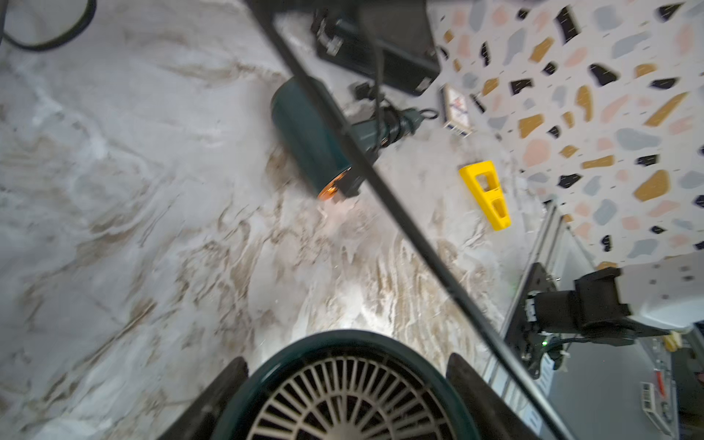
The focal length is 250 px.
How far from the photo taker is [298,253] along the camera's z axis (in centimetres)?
27.2

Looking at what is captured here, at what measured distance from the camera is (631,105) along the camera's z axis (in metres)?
0.467

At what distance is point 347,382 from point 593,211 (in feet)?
2.554

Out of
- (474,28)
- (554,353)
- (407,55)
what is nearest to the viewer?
(407,55)

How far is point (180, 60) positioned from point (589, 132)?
0.736 meters

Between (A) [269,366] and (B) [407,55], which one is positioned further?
(B) [407,55]

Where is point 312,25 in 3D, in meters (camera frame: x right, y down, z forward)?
(-0.051, -0.280, 0.362)

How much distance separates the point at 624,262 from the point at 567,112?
1.228ft

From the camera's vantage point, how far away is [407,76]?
0.410m

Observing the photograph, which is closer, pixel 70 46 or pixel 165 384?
pixel 165 384

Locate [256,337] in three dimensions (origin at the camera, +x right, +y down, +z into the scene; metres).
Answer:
(-0.085, 0.094, 0.231)

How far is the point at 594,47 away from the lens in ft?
1.503

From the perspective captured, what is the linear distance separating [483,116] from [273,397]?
663 mm

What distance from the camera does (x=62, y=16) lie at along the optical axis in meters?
0.230

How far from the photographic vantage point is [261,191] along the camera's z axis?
0.272 meters

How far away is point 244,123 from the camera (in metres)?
0.285

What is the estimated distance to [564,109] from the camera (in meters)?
0.525

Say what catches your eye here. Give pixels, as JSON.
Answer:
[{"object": "cord", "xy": [398, 216]}]
